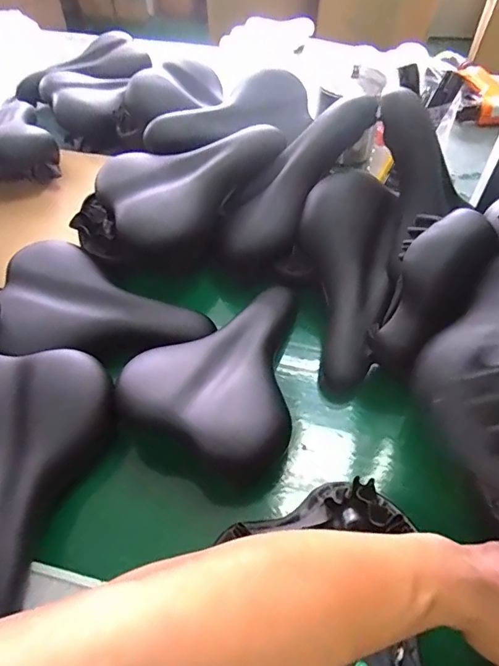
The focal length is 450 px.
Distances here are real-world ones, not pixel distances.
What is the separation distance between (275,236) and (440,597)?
1.324ft

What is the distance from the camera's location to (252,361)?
1.530 feet

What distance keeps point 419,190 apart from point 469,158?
0.363 meters

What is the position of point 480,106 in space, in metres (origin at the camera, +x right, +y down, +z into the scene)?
(0.424, -0.416, 0.828)

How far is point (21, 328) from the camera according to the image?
47.2cm

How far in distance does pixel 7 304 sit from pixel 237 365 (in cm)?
24.4

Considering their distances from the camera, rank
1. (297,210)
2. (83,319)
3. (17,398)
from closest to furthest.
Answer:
(17,398) → (83,319) → (297,210)

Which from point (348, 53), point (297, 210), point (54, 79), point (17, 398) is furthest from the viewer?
point (348, 53)

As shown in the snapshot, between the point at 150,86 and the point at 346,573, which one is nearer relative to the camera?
the point at 346,573

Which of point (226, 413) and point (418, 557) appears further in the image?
point (226, 413)

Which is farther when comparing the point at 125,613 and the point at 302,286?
the point at 302,286

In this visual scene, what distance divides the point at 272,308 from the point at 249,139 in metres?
0.232

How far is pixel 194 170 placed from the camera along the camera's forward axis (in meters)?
0.566

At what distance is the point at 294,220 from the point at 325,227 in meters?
0.041

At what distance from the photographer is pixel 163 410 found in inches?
15.77

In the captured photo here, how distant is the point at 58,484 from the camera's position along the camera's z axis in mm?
410

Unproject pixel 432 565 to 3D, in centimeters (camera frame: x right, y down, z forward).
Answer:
(10.2, 12.9, 25.1)

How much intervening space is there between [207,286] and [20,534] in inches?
15.19

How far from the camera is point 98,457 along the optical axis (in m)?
0.445

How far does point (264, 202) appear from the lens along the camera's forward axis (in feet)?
1.811

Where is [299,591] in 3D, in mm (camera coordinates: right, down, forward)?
(22, 115, 200)

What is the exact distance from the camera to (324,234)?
52.4 centimetres

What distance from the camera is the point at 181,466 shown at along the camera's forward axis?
0.493m
